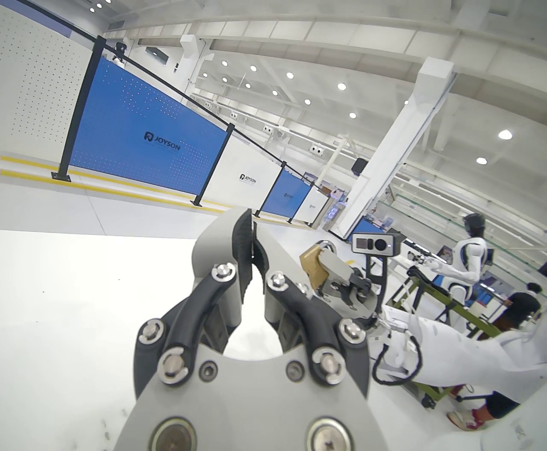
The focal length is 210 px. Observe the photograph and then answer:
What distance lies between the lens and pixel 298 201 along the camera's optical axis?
15.167 feet

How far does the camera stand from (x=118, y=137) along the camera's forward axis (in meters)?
1.753

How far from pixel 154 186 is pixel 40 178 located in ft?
3.207

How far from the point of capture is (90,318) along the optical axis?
30.6 centimetres

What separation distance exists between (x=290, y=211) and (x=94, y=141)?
368.8 cm

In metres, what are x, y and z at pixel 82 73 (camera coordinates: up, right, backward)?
(1.131, -1.286, -1.359)

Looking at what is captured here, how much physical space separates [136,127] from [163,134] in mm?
247

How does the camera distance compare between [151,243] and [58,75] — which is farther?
[58,75]

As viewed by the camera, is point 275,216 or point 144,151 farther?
point 275,216

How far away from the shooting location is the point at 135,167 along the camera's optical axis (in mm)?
1997

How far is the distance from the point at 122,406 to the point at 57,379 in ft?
0.280

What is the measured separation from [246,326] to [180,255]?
10.33 inches

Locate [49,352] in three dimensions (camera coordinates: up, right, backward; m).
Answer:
(-0.162, -0.271, -0.238)

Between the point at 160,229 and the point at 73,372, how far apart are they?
5.434ft

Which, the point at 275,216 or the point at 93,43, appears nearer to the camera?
the point at 93,43

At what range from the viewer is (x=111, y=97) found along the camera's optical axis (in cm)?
156.3

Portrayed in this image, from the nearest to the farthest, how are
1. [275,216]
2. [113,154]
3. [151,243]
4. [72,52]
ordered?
[151,243], [72,52], [113,154], [275,216]

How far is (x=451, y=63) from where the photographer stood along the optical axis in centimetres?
408.0

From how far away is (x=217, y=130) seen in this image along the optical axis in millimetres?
2372

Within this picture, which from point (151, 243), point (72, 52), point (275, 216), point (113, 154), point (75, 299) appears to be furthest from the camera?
point (275, 216)

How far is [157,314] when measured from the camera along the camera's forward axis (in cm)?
37.9

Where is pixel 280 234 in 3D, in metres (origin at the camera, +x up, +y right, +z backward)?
(-0.107, 0.375, -3.491)

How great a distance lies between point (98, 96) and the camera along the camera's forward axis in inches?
59.27
